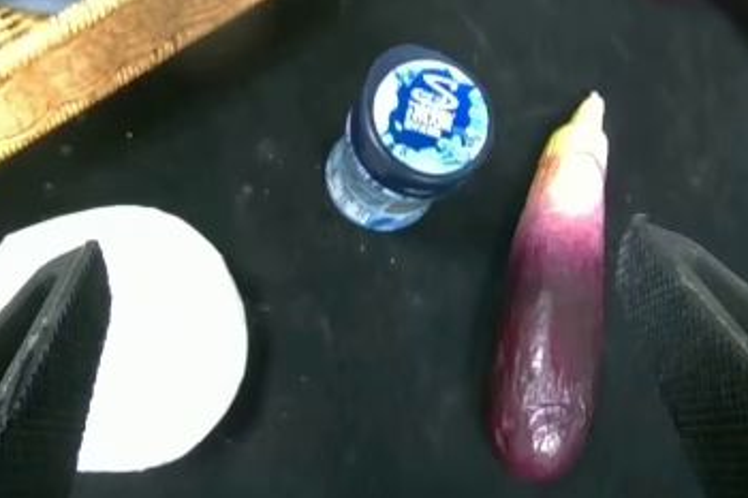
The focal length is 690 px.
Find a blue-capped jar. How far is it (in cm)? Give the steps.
Position in the image: (409, 152)
Endpoints: (348, 115), (470, 173)
Apparent span = sqrt((470 - 348)^2 + (173 - 115)^2) = 135 px
Physical span ≈ 4.5 cm
Distance = focal length * physical span / apparent span = 690 * 4.5 / 135 = 23.0 cm
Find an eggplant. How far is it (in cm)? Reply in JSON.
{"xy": [556, 276], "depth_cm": 27.0}
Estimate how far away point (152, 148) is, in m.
0.296
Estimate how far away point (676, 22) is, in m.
0.331
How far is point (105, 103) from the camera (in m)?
0.296
